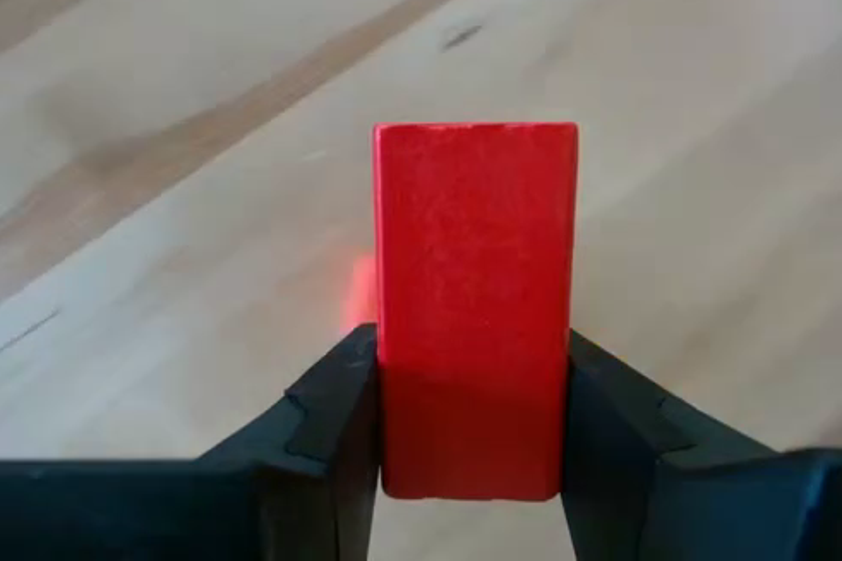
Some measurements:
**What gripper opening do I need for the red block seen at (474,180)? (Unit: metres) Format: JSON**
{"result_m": 0.028}

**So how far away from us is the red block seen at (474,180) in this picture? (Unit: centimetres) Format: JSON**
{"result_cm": 7.8}

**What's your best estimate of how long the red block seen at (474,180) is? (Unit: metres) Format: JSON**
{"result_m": 0.057}

